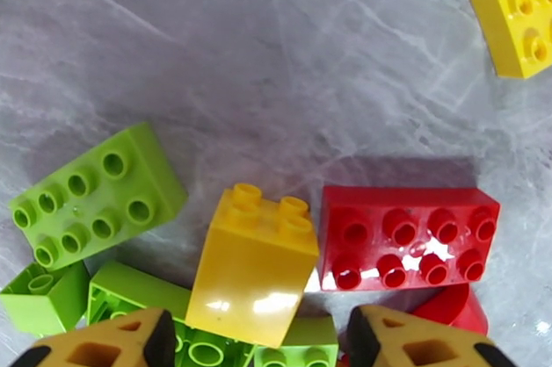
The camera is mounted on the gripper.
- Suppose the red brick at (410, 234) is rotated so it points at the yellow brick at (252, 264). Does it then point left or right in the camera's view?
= left
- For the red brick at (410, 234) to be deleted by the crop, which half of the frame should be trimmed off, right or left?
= right
